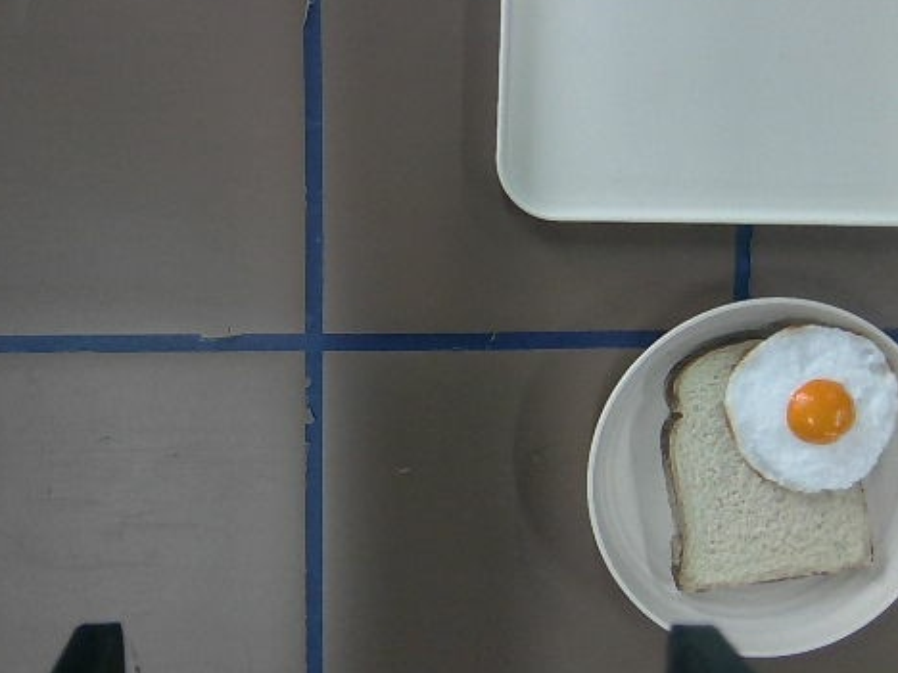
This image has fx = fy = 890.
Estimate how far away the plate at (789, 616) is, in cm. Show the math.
Real span ≈ 19.8 cm
Opposite edges: (757, 300), (757, 656)
Apparent span = 656 - 300 = 356 px
Distance = focal length × real span / apparent span = 890 × 19.8 / 356 = 49.5 cm
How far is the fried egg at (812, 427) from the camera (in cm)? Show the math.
Real span ≈ 8.9 cm
Opposite edges: (812, 326), (812, 491)
Apparent span = 491 - 326 = 165 px
Distance = focal length × real span / apparent span = 890 × 8.9 / 165 = 48.0 cm
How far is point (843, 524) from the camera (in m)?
0.489
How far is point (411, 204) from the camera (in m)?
0.493
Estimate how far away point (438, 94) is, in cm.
48.8
